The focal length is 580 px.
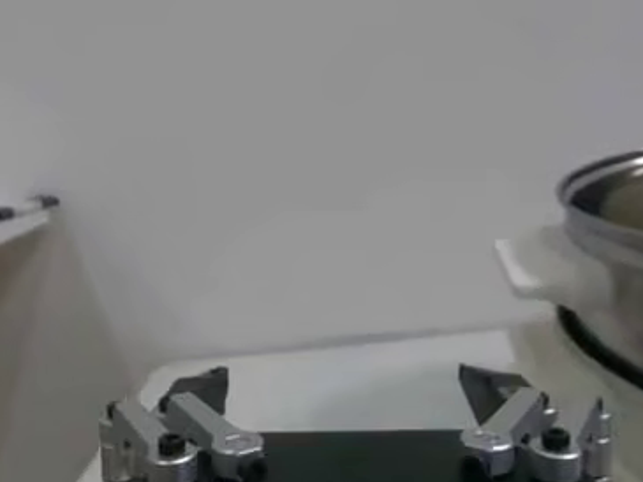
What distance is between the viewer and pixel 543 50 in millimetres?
586

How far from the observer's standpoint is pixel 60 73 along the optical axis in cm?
63.3

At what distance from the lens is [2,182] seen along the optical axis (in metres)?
0.67

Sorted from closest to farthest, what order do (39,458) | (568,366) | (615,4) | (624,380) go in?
(624,380) < (568,366) < (615,4) < (39,458)

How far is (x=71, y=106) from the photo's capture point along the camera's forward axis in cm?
64.1

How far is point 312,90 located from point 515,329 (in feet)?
1.16

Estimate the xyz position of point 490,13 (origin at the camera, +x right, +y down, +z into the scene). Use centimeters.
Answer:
(16.9, -22.8, 58.0)

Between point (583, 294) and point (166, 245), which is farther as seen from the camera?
point (166, 245)

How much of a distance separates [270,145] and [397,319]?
248 millimetres

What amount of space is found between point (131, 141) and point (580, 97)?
484 mm

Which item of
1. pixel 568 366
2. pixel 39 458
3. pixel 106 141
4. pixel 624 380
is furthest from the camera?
pixel 39 458

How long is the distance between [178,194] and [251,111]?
0.13 metres

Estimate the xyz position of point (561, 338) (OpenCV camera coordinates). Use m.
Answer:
(0.134, 0.055, 0.325)

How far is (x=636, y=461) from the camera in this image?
0.28 metres

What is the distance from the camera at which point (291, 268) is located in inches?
26.50

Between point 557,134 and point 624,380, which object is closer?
point 624,380

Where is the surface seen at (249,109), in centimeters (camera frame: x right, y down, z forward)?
(-7.9, -14.2, 62.7)

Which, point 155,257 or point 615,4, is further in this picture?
point 155,257

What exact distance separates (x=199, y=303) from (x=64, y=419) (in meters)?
0.26

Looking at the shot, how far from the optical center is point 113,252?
68.4cm

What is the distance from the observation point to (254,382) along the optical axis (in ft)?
2.07

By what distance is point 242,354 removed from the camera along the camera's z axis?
2.299 feet

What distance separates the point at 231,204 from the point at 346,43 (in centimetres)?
21.6
